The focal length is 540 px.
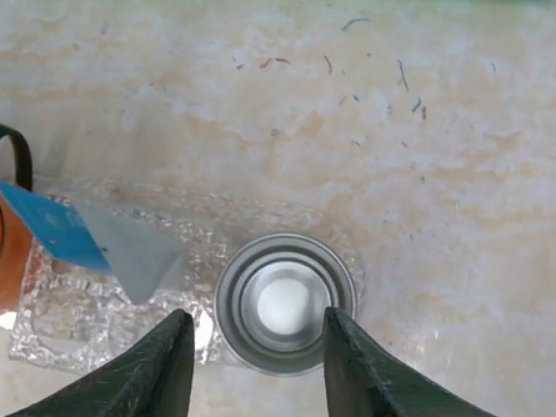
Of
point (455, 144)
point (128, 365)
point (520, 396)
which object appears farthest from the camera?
point (455, 144)

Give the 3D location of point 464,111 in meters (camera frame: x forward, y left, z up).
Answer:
(0.399, -0.135, 0.070)

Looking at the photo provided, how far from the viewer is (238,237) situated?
38.4 cm

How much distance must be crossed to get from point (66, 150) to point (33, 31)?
99 mm

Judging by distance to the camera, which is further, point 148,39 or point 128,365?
point 148,39

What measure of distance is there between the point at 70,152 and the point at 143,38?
0.336 ft

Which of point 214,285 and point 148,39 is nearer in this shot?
point 214,285

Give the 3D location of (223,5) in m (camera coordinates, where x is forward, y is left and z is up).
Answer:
(0.419, 0.042, 0.153)

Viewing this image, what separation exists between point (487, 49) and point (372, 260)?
180mm

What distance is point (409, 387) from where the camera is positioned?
0.090 m

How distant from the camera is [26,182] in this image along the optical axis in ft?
1.197

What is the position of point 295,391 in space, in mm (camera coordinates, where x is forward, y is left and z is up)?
(364, -12, -126)

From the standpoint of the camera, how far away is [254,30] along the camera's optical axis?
414 mm

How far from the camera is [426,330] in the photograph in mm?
370

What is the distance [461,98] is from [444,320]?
6.37 inches

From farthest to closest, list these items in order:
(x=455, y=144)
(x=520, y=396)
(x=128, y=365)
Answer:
(x=455, y=144) → (x=520, y=396) → (x=128, y=365)

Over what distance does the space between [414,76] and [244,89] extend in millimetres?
125

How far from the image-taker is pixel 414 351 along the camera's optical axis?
1.205 ft

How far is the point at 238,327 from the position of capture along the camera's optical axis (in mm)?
345

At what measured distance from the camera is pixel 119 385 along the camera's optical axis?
0.289ft

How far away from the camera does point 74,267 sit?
37.5 centimetres

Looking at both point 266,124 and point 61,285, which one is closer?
point 61,285
